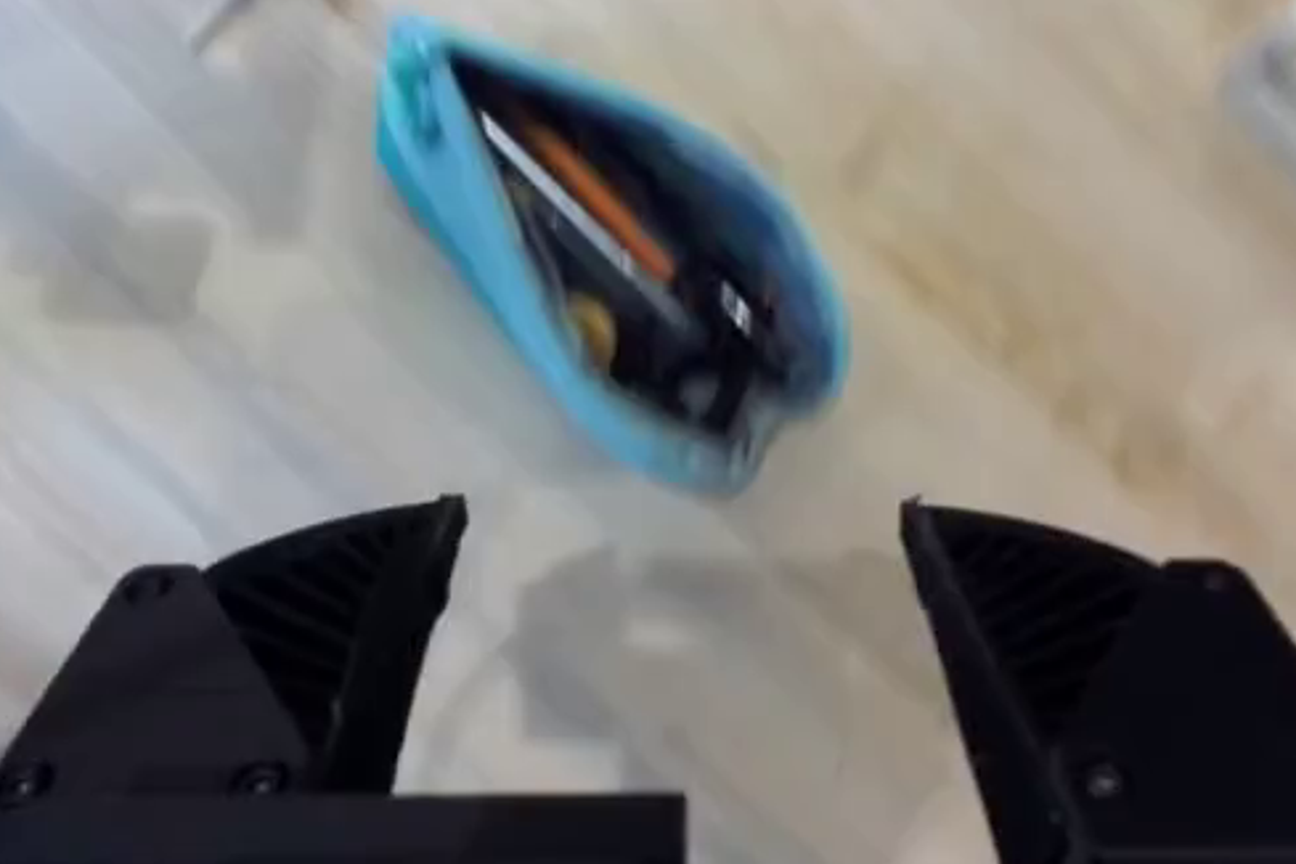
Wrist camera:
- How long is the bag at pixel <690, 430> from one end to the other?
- 21.0 cm
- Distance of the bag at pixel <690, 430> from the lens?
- 38.7 cm
